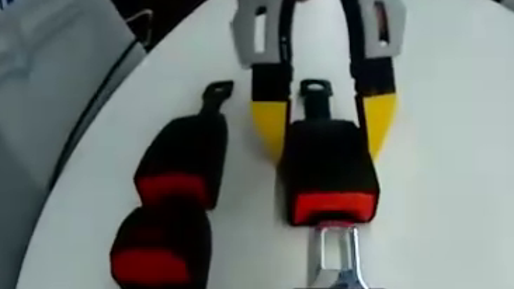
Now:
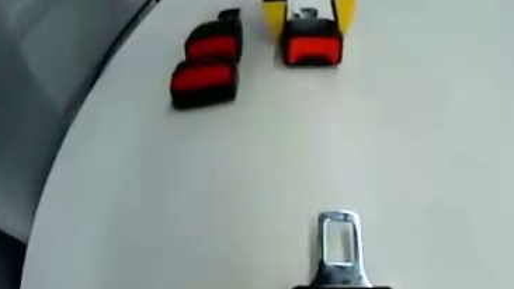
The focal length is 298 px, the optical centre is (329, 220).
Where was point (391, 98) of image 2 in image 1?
[433, 286]
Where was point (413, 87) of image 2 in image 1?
[465, 254]
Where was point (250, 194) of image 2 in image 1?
out of view
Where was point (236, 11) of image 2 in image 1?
[229, 89]
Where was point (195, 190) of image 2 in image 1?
out of view
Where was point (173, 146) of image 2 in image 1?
out of view
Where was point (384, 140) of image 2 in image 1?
out of view
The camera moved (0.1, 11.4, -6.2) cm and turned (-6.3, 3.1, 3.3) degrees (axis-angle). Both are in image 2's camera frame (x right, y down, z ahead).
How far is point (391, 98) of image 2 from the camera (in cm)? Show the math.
Same point in image 1: (433, 286)
Lens distortion: too large to triangulate
Depth ~ 22.2 cm
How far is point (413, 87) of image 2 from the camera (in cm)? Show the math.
Same point in image 1: (465, 254)
Lens distortion: too large to triangulate
Depth ~ 23.5 cm
